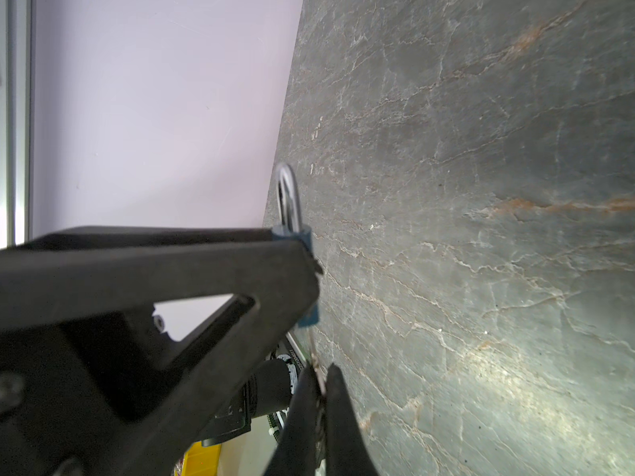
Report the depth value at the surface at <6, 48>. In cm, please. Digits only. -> 36.1
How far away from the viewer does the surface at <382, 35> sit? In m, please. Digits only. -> 0.285
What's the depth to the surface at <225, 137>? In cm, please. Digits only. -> 54.5
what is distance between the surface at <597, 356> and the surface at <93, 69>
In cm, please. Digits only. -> 65.3
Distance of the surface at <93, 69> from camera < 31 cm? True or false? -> false
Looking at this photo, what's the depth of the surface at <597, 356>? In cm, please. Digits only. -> 13.5
